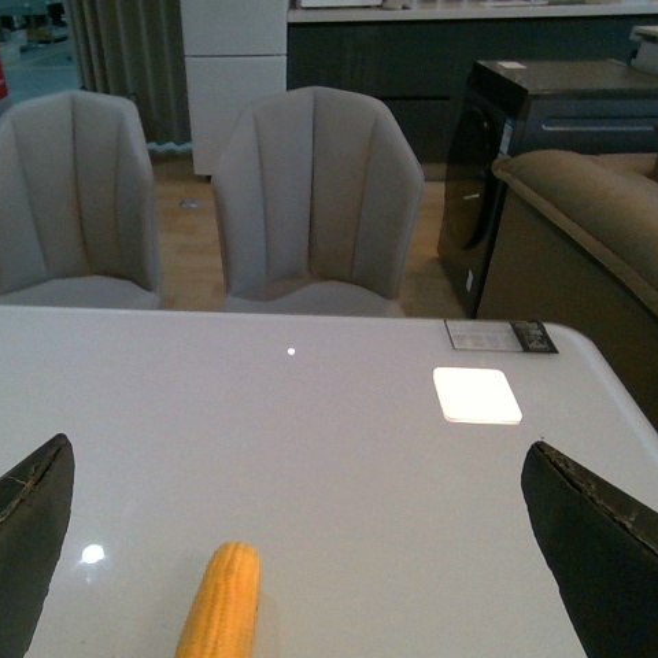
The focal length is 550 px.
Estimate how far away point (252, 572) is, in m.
0.41
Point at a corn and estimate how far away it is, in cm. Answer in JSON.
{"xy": [220, 601], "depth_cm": 37.5}
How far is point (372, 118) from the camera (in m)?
1.13
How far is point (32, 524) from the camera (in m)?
0.08
